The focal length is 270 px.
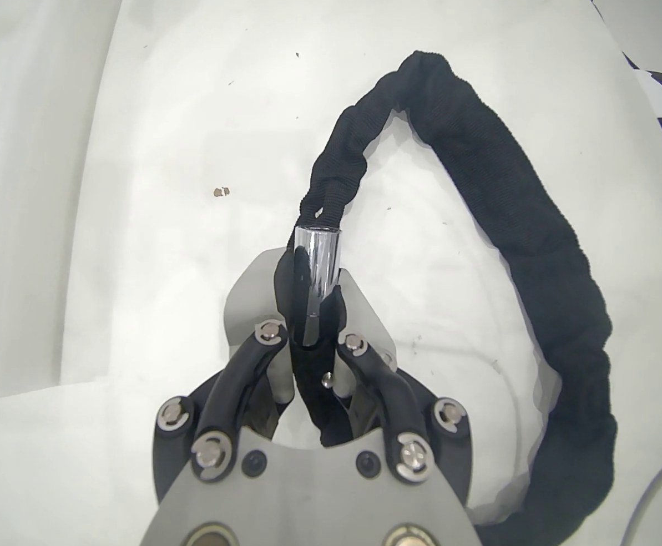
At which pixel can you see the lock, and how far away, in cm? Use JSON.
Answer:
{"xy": [317, 268], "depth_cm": 10.4}

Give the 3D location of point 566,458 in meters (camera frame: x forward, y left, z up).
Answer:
(0.114, -0.107, -0.084)

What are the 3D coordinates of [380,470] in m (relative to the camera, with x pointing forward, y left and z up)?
(0.060, -0.011, -0.046)

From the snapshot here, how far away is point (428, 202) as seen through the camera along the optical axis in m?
0.15

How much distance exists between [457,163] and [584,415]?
5.32 inches

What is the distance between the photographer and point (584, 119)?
0.524ft

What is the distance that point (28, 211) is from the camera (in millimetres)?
120

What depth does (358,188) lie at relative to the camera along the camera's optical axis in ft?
0.49

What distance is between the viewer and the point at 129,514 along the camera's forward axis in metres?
0.12

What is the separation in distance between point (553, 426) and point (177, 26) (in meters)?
0.34

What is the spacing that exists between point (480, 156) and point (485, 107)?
2.3cm

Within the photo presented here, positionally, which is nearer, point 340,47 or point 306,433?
point 306,433

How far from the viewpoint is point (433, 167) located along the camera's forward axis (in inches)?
6.09

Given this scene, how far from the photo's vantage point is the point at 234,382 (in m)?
0.07

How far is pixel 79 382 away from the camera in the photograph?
0.13 metres

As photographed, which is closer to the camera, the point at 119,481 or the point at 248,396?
the point at 248,396

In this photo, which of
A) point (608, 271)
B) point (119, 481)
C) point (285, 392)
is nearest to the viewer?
point (285, 392)

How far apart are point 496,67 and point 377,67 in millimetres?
76
